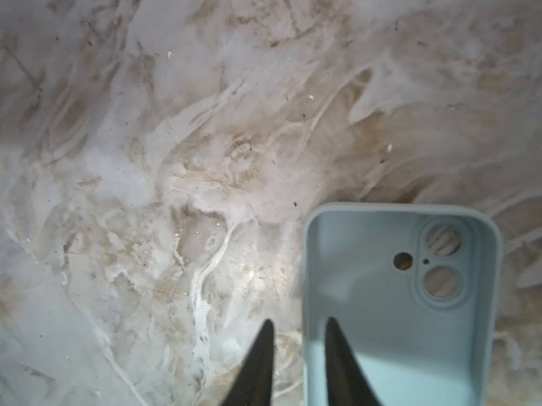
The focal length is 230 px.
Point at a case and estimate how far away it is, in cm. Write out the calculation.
Location: (385, 334)
Edges: (303, 304), (495, 306)
Size in pixels = √((495 - 303)² + (306 - 304)²) = 192 px
Actual size ≈ 8.3 cm
Depth = focal length × actual size / size in pixels = 230 × 8.3 / 192 = 9.9 cm
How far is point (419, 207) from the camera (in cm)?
9.7
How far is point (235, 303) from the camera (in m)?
0.123
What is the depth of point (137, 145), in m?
0.125
